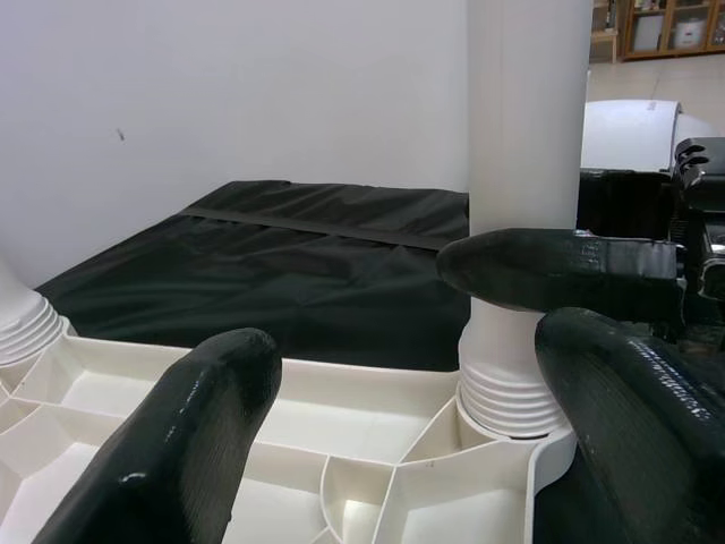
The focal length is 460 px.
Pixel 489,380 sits 206 mm from the camera.
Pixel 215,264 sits 461 mm from the camera.
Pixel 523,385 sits 200 mm from the camera.
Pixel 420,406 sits 241 mm from the camera.
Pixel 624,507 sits 70 mm from the camera.
